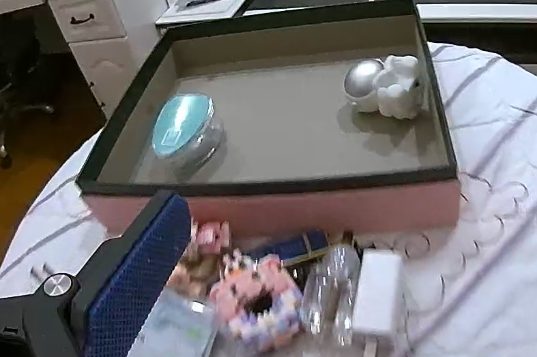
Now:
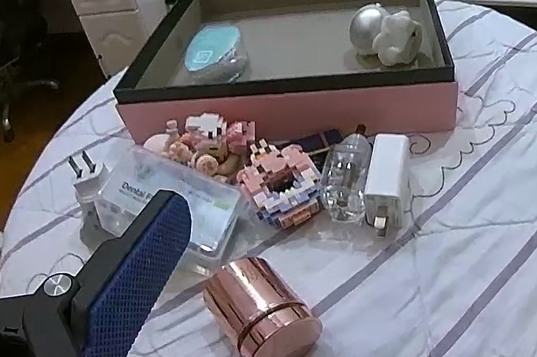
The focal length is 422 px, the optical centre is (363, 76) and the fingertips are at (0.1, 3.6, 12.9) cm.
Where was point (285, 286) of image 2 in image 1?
out of view
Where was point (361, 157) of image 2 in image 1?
[349, 273]
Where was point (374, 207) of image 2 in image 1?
[363, 340]
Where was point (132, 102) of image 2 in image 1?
[96, 194]
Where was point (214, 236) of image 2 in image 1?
out of view
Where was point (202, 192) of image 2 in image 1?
[173, 313]
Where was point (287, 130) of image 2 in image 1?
[267, 228]
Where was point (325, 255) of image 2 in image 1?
out of view
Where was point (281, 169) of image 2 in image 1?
[257, 292]
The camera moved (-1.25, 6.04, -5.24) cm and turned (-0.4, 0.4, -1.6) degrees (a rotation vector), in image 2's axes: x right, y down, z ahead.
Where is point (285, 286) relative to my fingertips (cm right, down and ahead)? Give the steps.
In image 1: out of view, so can't triangulate
Depth ≈ 19.8 cm
Right of the camera ≈ -4.1 cm
Down from the camera ≈ 11.0 cm
Offset = (right, down, depth) - fingertips = (-4.1, 11.0, 19.8) - (0.1, 3.6, 12.9) = (-4.2, 7.4, 6.9) cm
Is that point where the fingertips would close? no
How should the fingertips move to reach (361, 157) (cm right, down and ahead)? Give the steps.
In image 1: (349, 273)
Lens distortion: too large to triangulate
Depth ≈ 27.8 cm
Right of the camera = (x - centre x) × depth / focal length = (361 - 363) × 27.8 / 422 = -0.1 cm
Down from the camera = (y - centre y) × depth / focal length = (157 - 76) × 27.8 / 422 = 5.3 cm
Offset = (right, down, depth) - fingertips = (-0.1, 5.3, 27.8) - (0.1, 3.6, 12.9) = (-0.2, 1.7, 14.9) cm
Is that point where the fingertips would close? no
